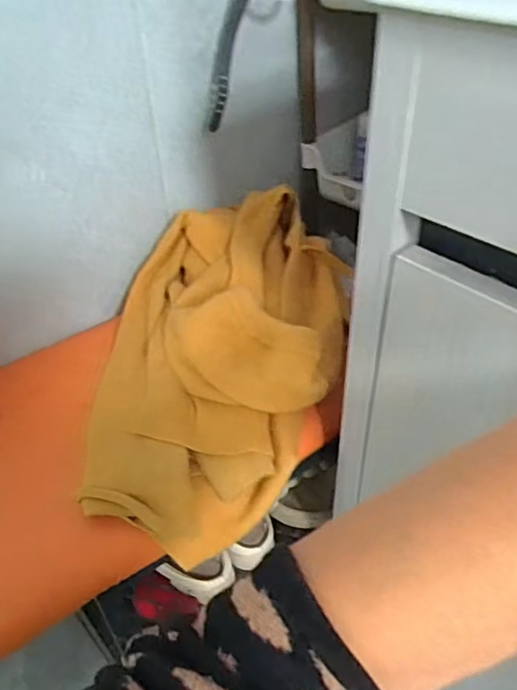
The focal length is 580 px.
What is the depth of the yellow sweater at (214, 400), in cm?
57.3
